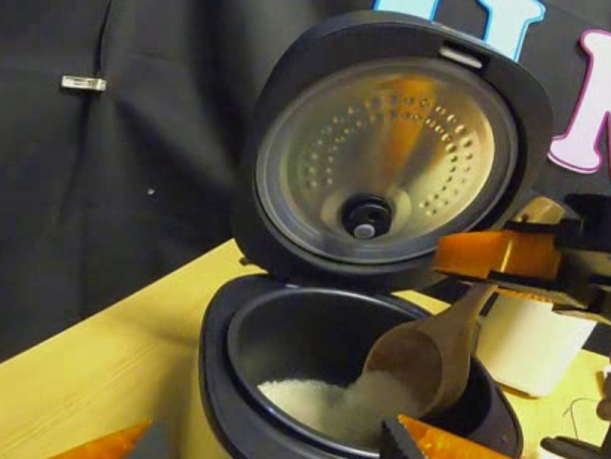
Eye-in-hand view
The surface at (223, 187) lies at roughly 88 cm from the camera.
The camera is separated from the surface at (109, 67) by 83 cm.
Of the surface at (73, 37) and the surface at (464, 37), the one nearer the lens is the surface at (464, 37).
